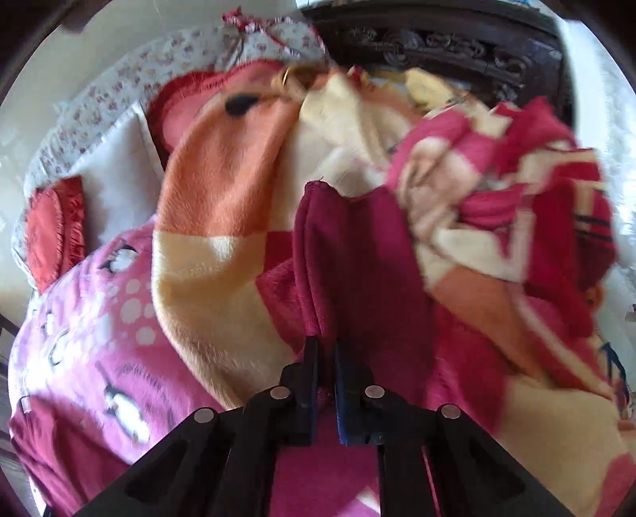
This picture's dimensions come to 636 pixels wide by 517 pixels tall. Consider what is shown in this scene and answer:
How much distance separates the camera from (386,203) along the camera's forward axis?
0.155 metres

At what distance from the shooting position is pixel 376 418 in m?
0.067

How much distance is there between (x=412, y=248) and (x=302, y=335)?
0.084 metres

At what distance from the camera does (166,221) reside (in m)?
0.147

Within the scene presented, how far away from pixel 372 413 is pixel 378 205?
0.129 meters

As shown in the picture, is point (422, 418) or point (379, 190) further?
point (379, 190)

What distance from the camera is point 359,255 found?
13.8 cm

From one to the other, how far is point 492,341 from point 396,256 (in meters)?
0.074

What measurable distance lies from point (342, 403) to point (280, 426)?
0.84 inches

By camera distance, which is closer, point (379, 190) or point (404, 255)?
point (404, 255)

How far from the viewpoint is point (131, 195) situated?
418 millimetres

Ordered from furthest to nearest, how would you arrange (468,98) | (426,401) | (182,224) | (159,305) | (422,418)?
1. (468,98)
2. (182,224)
3. (159,305)
4. (426,401)
5. (422,418)

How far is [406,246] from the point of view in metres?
0.143

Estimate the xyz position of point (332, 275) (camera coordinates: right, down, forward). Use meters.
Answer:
(0.007, -0.004, 0.125)

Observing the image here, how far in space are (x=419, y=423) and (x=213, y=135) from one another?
0.214 metres

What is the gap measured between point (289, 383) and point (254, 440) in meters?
0.028

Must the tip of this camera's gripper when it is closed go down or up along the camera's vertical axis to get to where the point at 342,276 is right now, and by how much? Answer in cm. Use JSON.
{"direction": "up", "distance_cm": 4.0}

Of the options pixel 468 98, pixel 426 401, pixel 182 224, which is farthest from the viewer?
pixel 468 98

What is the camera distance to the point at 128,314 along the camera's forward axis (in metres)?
0.132

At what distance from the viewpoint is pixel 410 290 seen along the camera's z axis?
0.132 meters

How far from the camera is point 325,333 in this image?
11.1 centimetres

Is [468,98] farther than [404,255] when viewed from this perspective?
Yes

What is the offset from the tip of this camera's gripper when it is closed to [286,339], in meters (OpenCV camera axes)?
(-0.020, -0.003, 0.013)

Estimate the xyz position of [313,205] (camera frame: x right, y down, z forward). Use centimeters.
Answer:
(-0.3, -4.2, 13.1)

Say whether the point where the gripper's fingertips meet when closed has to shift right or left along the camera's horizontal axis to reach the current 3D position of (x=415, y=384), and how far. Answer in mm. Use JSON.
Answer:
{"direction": "right", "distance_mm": 47}

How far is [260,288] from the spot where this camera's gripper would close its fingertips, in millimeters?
58

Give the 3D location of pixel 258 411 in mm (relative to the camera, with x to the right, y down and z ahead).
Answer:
(-18, 39, 66)
